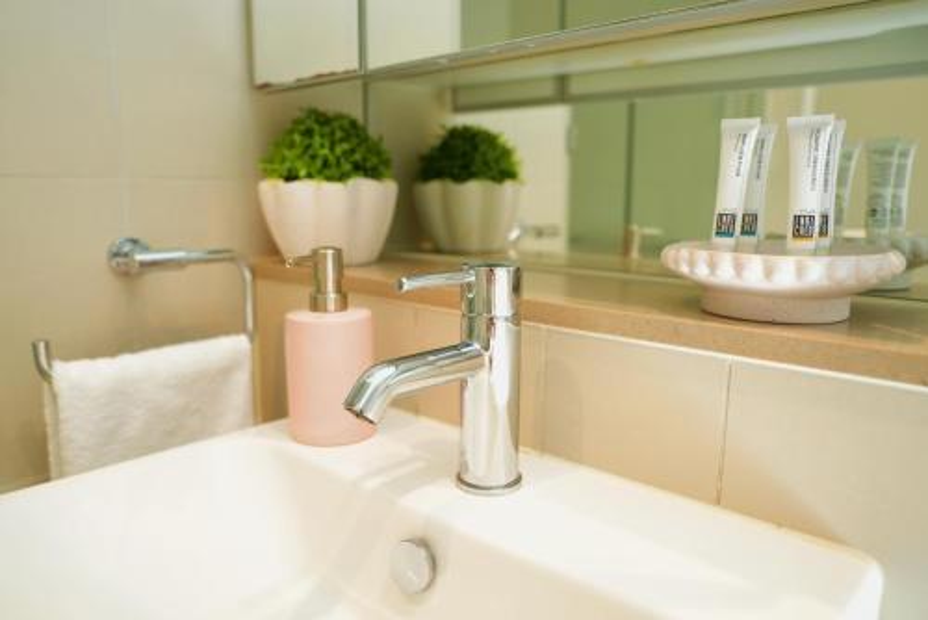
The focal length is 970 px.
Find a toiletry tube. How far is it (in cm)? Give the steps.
Position in the image: (806, 179)
Endpoints: (800, 253), (812, 117)
Size in the image = sqrt((812 - 800)^2 + (253 - 117)^2) = 137 px
Physical size ≈ 10.0 cm
Depth = focal length * physical size / size in the image = 970 * 10.0 / 137 = 70.8 cm
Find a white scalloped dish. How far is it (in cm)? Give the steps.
Position in the image: (782, 279)
Endpoints: (661, 260), (899, 273)
Size in the image = sqrt((899 - 661)^2 + (273 - 260)^2) = 238 px
Physical size ≈ 17.2 cm
Depth = focal length * physical size / size in the image = 970 * 17.2 / 238 = 70.1 cm
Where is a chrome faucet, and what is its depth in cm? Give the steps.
Position in the image: (468, 368)
Endpoints: (464, 266), (468, 490)
Size in the image = sqrt((468 - 464)^2 + (490 - 266)^2) = 224 px
Physical size ≈ 17.3 cm
Depth = focal length * physical size / size in the image = 970 * 17.3 / 224 = 74.9 cm
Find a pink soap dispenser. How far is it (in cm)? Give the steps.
Position in the image: (325, 357)
Endpoints: (325, 444), (327, 247)
Size in the image = sqrt((327 - 325)^2 + (444 - 247)^2) = 197 px
Physical size ≈ 17.2 cm
Depth = focal length * physical size / size in the image = 970 * 17.2 / 197 = 84.7 cm
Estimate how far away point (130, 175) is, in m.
0.958
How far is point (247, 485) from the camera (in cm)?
86.8
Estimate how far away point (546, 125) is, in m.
1.121
